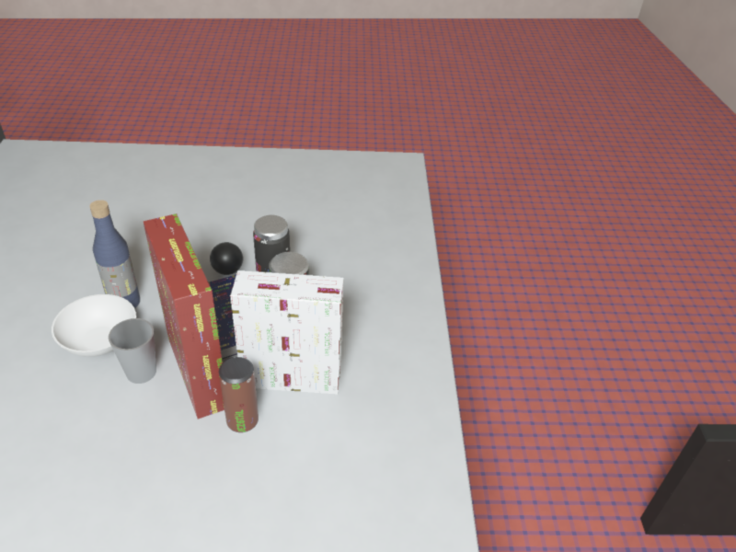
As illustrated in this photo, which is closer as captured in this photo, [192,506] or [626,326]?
[192,506]

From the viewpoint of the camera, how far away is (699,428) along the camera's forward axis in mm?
1634

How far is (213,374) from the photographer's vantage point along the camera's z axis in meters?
1.083

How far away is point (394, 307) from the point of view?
53.22 inches

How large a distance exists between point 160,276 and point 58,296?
15.78 inches

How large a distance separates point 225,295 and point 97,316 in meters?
0.237

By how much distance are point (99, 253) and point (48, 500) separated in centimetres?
42.0

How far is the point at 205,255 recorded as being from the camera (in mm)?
1441

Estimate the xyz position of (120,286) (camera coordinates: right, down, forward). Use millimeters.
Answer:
(-456, 20, 1265)

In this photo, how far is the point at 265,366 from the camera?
1.147m

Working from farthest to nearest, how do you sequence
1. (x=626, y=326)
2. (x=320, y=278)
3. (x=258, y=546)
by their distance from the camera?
1. (x=626, y=326)
2. (x=320, y=278)
3. (x=258, y=546)

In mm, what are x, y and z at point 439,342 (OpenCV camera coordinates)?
(134, 125, 1288)

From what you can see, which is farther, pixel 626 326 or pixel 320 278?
pixel 626 326

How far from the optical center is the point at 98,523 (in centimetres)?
99.3

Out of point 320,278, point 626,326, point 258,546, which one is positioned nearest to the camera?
point 258,546

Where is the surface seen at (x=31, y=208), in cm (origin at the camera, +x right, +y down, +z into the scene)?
(-75.0, -15.1, 153.1)

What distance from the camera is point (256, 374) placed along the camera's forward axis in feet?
3.813

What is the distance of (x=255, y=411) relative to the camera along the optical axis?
3.623 ft

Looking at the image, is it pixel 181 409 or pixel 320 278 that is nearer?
pixel 320 278

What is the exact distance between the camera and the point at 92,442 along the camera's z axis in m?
1.093

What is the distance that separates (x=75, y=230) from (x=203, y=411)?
598 mm

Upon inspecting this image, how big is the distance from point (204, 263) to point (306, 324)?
0.437 metres

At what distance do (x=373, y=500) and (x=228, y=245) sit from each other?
59.2 centimetres
